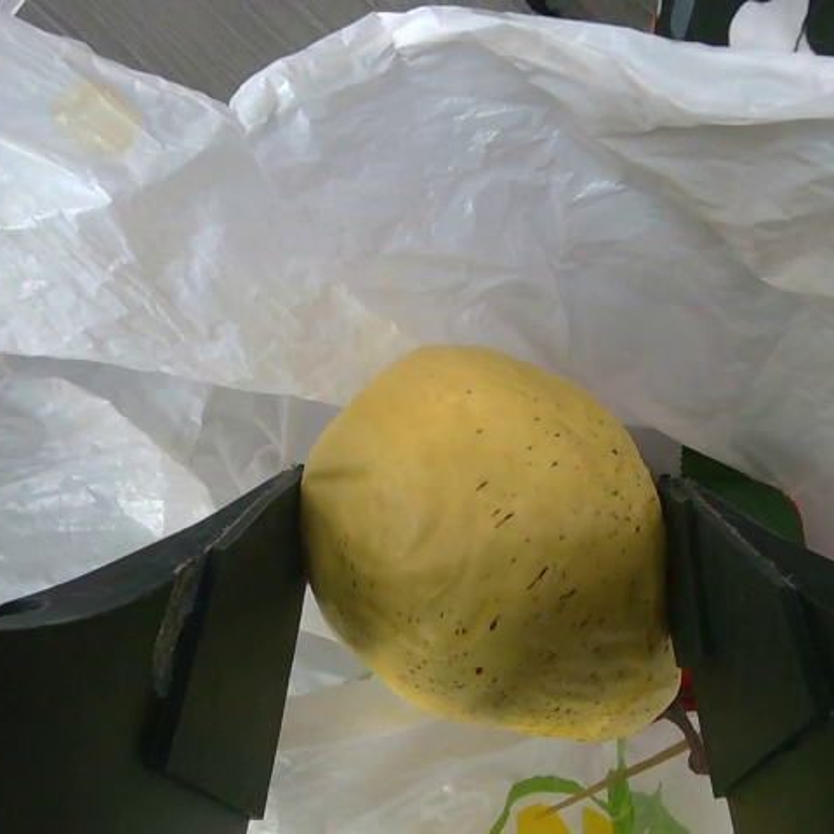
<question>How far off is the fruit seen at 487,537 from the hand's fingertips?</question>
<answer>0.039 meters.</answer>
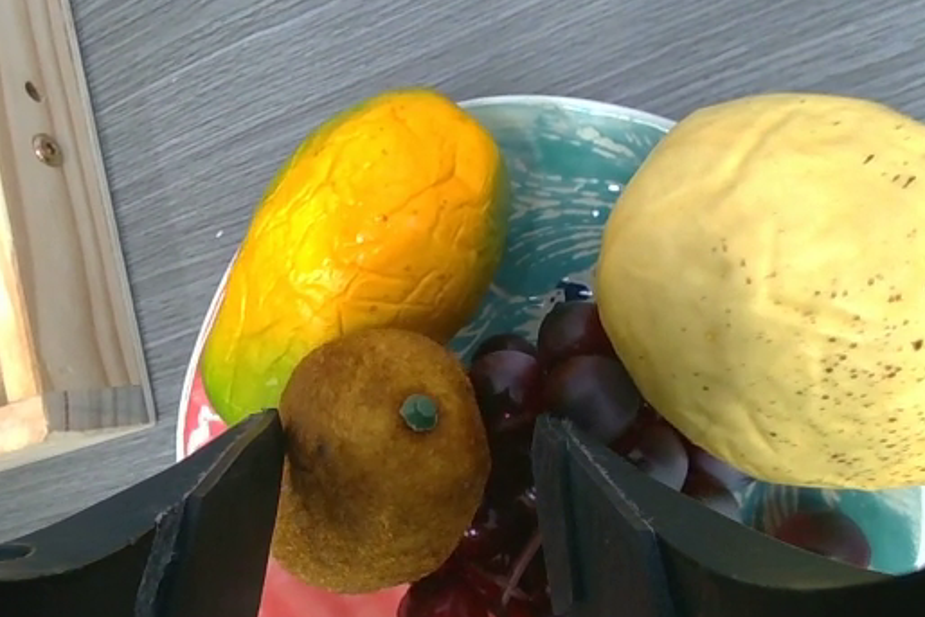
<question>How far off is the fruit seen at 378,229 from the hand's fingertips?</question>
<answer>0.048 meters.</answer>
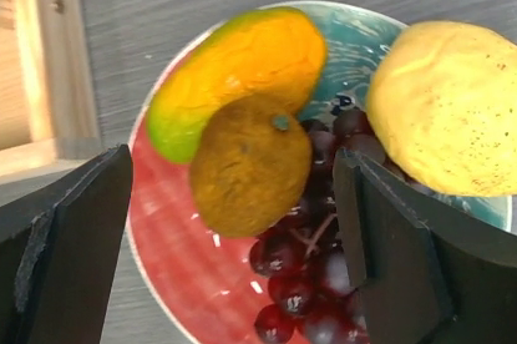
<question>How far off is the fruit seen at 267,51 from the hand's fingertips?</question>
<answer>0.094 meters.</answer>
